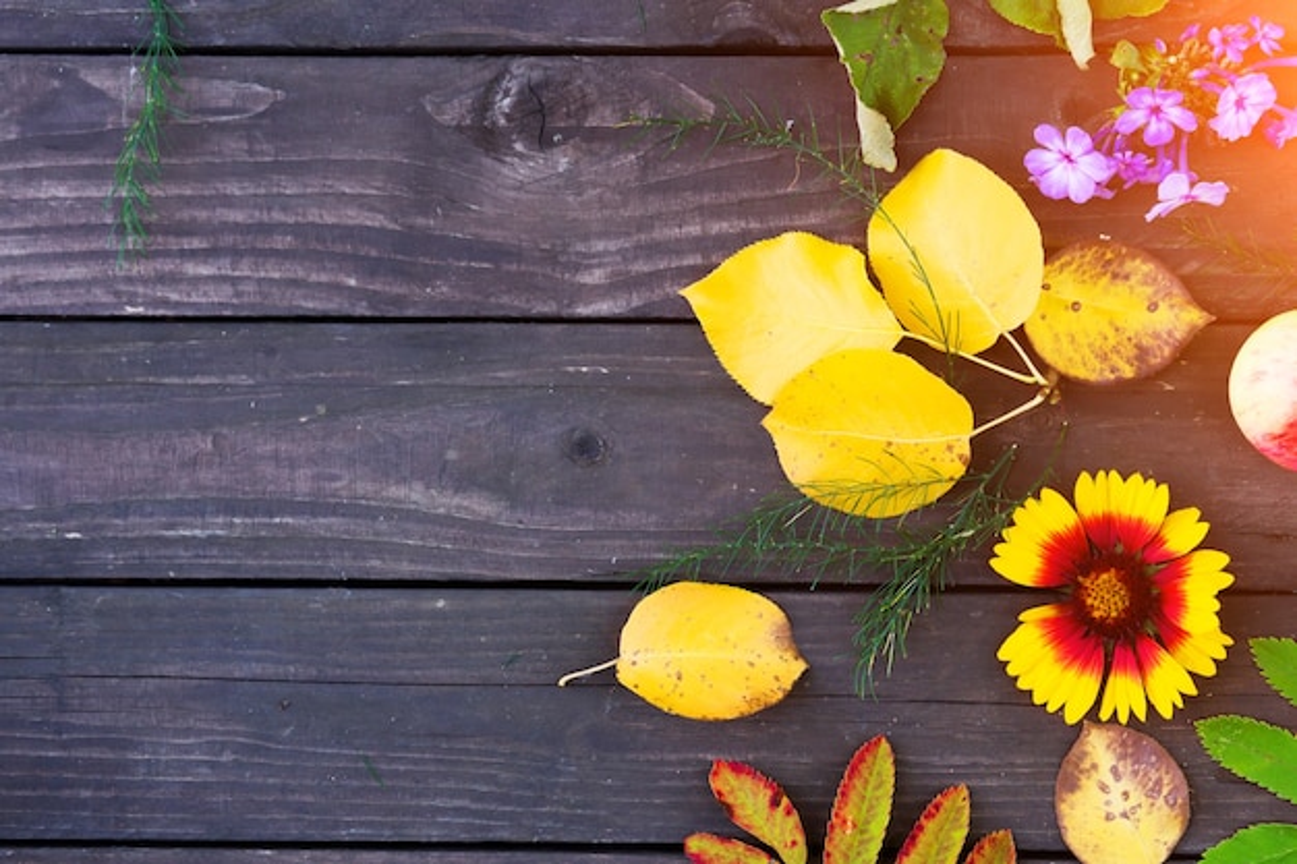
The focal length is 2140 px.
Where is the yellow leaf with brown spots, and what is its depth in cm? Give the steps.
Location: (871, 432)
Opposite edges: (765, 419), (970, 448)
Size in the image = √((970 - 765)² + (448 - 419)²) = 207 px
Actual size ≈ 6.0 cm
Distance from the camera = focal length · actual size / size in the image = 2140 · 6.0 / 207 = 62.0 cm
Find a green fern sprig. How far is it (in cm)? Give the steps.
Location: (858, 554)
Opposite edges: (643, 579), (1036, 487)
Size in the image = √((1036 - 643)² + (579 - 487)²) = 404 px
Actual size ≈ 11.9 cm
Distance from the camera = focal length · actual size / size in the image = 2140 · 11.9 / 404 = 63.0 cm
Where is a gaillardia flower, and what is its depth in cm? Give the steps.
Location: (1113, 599)
Opposite edges: (1097, 475), (1128, 717)
Size in the image = √((1128 - 1097)² + (717 - 475)²) = 244 px
Actual size ≈ 7.1 cm
Distance from the camera = focal length · actual size / size in the image = 2140 · 7.1 / 244 = 62.3 cm
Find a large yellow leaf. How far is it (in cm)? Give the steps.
Location: (788, 309)
Opposite edges: (699, 322), (879, 295)
Size in the image = √((879 - 699)² + (322 - 295)²) = 182 px
Actual size ≈ 5.2 cm
Distance from the camera = focal length · actual size / size in the image = 2140 · 5.2 / 182 = 61.1 cm
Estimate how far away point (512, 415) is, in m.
0.635
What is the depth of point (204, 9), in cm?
62.8
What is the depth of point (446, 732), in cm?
64.3
